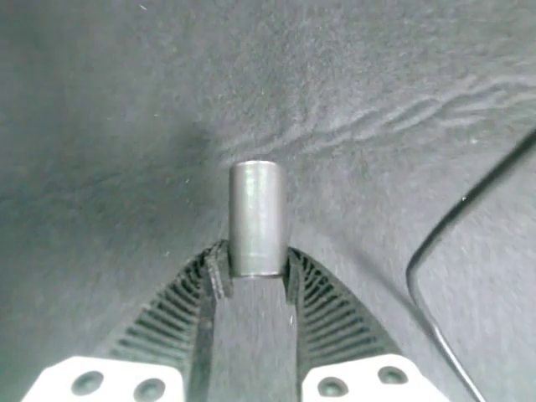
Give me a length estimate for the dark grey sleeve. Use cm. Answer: 3.9
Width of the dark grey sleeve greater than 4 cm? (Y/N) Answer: N.
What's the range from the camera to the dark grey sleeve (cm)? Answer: 12.5
